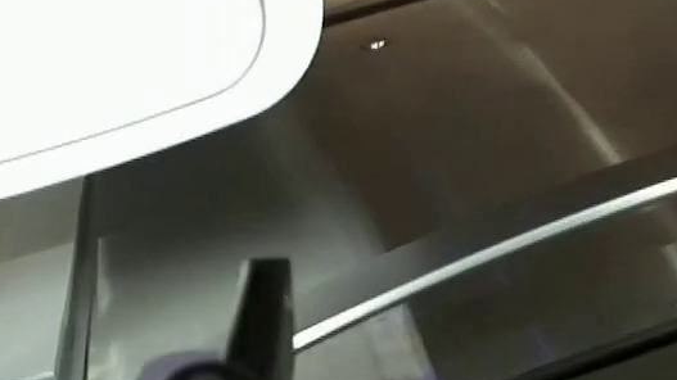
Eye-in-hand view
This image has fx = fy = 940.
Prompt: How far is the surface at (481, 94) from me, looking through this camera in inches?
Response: 31.0

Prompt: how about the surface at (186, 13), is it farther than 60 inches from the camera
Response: no

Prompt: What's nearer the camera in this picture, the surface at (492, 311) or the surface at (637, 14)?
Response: surface at (492, 311)

